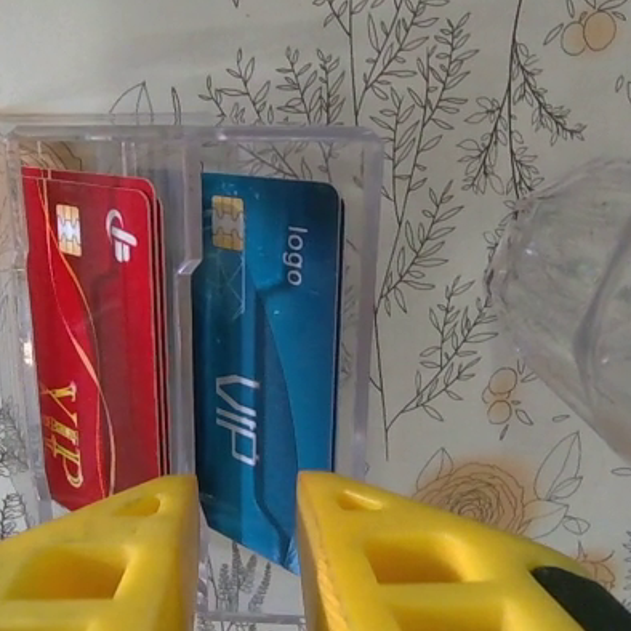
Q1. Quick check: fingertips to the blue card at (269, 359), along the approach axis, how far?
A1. about 3.8 cm

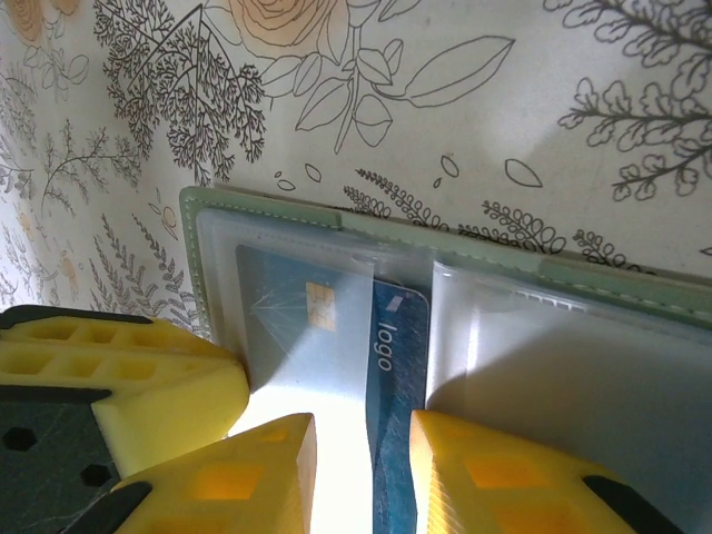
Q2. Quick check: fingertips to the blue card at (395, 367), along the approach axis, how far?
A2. about 1.0 cm

